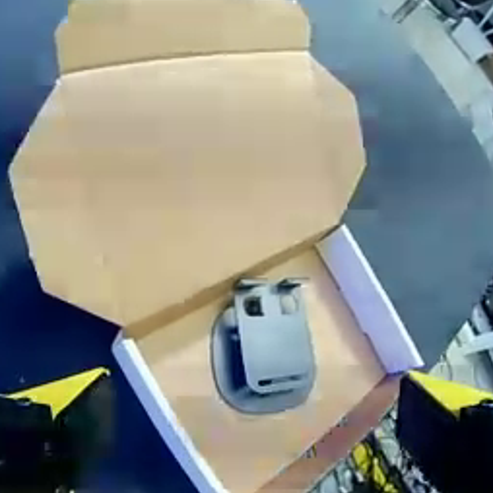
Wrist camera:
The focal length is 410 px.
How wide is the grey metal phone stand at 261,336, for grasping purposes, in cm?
Approx. 6.9 cm.
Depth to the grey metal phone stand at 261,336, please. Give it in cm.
Approx. 26.8 cm.
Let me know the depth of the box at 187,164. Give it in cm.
Approx. 22.6 cm.
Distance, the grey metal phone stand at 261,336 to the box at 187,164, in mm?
Approx. 124 mm.
